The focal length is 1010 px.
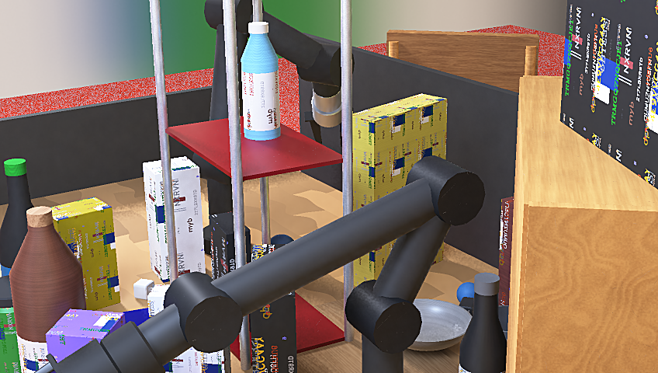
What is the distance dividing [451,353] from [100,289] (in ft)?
1.93

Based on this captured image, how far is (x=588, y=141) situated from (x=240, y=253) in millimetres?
671

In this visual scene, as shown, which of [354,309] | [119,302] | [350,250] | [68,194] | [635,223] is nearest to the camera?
[635,223]

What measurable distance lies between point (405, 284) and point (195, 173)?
61.9 cm

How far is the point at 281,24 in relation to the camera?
71.53 inches

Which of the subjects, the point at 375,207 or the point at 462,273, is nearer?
the point at 375,207

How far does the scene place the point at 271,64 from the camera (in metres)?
1.53

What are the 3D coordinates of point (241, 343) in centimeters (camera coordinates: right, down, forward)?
(-12.6, 22.8, 146.6)

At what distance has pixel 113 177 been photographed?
229.2 cm

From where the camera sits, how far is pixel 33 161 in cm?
218.0

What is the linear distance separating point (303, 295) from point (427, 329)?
242 millimetres

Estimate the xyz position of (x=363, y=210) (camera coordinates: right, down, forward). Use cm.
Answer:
(4.1, 2.8, 120.4)

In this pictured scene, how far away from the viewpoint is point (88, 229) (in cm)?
163.0

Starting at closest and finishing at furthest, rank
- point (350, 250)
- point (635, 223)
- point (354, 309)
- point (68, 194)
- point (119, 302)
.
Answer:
point (635, 223) → point (350, 250) → point (354, 309) → point (119, 302) → point (68, 194)

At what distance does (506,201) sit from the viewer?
1589 millimetres

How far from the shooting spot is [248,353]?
4.831 feet

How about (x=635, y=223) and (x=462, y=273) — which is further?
(x=462, y=273)

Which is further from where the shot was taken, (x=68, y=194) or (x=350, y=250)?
(x=68, y=194)

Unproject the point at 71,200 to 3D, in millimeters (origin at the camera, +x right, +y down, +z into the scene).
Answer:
(-557, 29, 2190)

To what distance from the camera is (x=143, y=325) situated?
44.09 inches

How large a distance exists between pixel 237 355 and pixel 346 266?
0.21 metres

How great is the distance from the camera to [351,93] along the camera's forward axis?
4.699 ft

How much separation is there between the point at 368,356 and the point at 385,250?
469 mm
